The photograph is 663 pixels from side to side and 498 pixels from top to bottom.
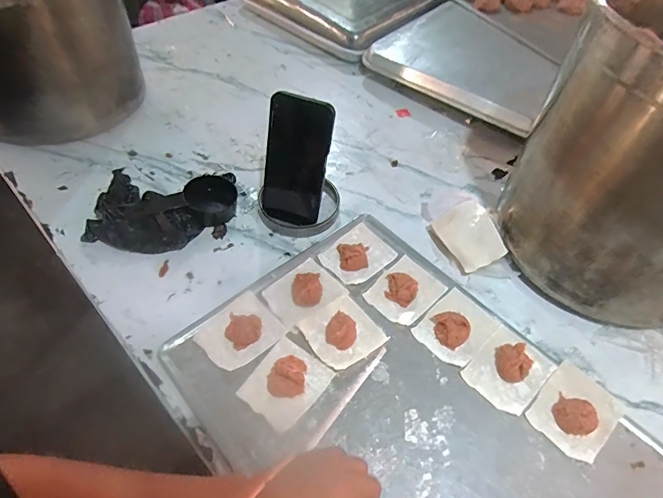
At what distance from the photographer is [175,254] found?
1.820ft

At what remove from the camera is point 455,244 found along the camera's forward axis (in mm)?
561

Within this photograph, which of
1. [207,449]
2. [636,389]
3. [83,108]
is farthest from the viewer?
[83,108]

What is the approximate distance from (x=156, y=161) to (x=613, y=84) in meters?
0.61

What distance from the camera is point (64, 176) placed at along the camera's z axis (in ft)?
2.11

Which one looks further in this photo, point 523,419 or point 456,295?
point 456,295

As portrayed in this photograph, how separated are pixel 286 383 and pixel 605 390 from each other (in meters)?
0.35

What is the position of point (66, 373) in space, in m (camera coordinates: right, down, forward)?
(-0.827, 0.389, 1.317)

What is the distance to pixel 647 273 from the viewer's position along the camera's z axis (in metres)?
0.44

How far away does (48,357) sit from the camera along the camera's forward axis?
1354 mm

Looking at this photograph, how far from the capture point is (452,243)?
56.3 cm

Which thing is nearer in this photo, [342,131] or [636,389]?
[636,389]

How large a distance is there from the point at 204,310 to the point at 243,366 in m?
0.09

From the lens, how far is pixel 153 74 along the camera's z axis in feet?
2.76

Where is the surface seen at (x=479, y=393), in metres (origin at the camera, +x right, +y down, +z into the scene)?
(0.158, 0.154, 0.450)

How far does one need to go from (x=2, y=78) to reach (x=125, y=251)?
33.6 cm

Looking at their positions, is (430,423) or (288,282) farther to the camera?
(288,282)

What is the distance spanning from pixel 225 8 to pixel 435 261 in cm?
89.1

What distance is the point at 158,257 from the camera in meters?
0.55

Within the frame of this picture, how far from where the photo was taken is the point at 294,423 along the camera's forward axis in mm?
422

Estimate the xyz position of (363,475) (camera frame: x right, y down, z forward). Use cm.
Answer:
(2.6, 18.5, 34.5)

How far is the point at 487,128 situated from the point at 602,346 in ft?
1.45

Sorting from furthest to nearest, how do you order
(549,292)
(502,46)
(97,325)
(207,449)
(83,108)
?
(97,325) → (502,46) → (83,108) → (549,292) → (207,449)
